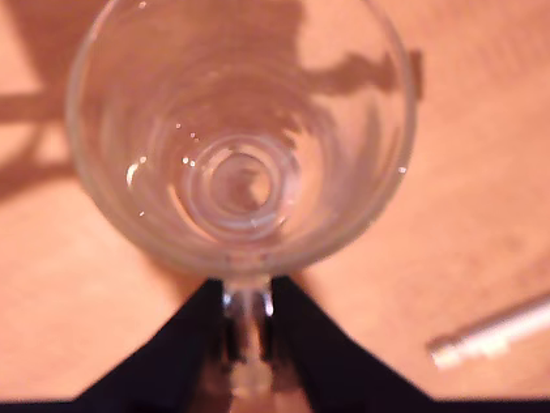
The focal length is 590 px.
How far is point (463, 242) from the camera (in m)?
0.249
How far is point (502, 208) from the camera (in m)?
0.248
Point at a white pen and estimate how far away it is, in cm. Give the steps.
Location: (538, 319)
Opposite edges: (530, 299), (543, 329)
Span in the image = sqrt((543 - 530)^2 + (329 - 299)^2) = 33 px
Actual span: about 1.4 cm
Depth = focal length * actual span / span in the image = 590 * 1.4 / 33 = 25.0 cm
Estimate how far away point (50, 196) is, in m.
0.239
